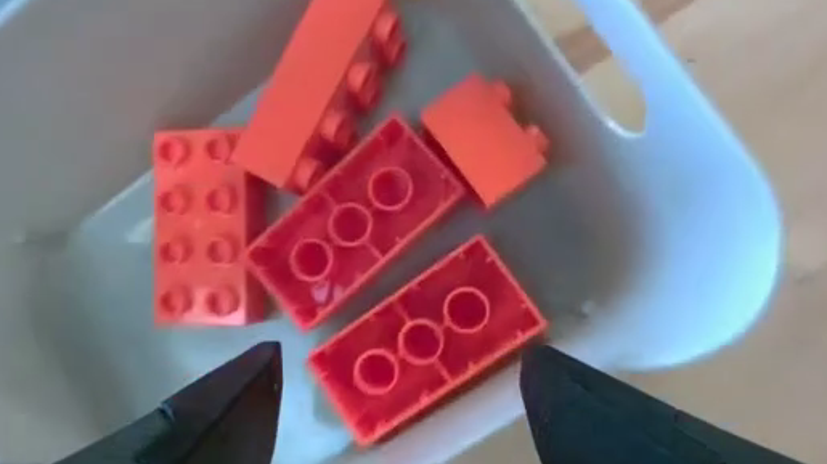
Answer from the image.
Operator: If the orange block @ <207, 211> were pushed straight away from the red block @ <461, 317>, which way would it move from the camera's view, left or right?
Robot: left
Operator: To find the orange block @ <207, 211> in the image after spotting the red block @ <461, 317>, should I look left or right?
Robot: left
